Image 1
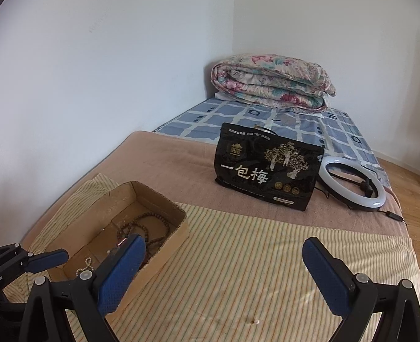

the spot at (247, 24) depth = 115.5cm.
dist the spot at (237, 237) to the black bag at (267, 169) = 16.0cm.
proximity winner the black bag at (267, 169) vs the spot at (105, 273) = The spot at (105, 273).
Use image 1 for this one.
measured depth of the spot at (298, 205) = 38.4cm.
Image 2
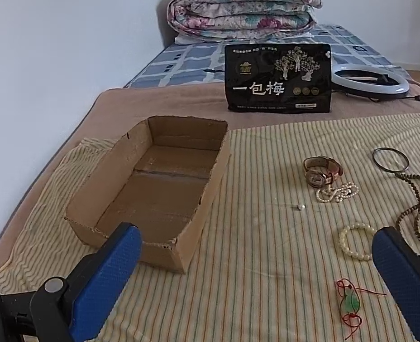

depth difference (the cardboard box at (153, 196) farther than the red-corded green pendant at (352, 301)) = 17.0cm.
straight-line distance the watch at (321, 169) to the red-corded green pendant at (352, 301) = 22.8cm.
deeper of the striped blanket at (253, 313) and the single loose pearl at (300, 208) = The single loose pearl.
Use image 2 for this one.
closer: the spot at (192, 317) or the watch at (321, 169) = The spot at (192, 317).
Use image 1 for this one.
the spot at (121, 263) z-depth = 7.7cm.
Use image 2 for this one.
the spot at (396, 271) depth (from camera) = 7.6cm.
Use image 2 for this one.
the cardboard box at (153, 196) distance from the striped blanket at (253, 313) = 23.0cm.
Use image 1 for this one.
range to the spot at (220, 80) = 105.1cm.
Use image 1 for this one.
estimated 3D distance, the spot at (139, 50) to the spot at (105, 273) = 73.3cm.
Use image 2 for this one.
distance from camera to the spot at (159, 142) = 52.7cm.
